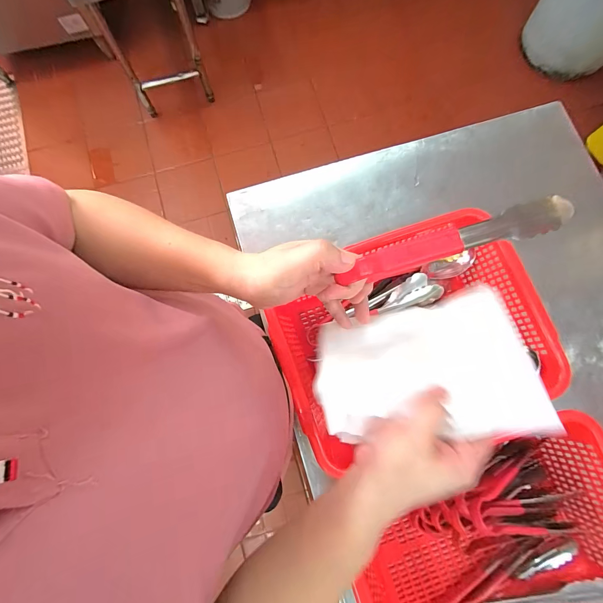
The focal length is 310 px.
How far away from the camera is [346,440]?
322mm

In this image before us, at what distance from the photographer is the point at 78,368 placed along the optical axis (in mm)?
188

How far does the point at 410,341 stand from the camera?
31.2 centimetres

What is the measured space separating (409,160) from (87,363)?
0.749 metres

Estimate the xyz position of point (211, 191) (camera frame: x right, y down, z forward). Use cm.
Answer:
(-49.0, -59.9, 170.9)

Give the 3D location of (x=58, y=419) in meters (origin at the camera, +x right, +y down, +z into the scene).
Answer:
(-0.131, 0.064, 0.169)

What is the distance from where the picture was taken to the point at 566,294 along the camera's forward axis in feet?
2.150

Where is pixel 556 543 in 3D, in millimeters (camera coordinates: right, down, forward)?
(446, 423, 548)

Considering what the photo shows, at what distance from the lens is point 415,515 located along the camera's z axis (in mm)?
545

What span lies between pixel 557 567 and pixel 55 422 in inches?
31.35

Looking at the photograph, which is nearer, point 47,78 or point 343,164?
point 343,164

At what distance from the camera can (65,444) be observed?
166 millimetres

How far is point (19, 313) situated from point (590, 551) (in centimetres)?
86.7

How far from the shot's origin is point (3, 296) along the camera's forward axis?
0.173m

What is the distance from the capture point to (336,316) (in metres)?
0.338

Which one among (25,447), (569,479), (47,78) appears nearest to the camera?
(25,447)

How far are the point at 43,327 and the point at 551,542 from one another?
0.798 metres

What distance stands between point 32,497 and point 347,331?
26.4 centimetres

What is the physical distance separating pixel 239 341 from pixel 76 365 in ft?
0.571

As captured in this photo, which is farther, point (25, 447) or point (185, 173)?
point (185, 173)

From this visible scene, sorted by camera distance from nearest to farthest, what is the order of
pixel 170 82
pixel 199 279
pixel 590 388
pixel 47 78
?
pixel 199 279
pixel 590 388
pixel 170 82
pixel 47 78

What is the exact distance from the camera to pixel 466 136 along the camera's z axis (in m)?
0.727

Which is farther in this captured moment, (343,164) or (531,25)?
(531,25)
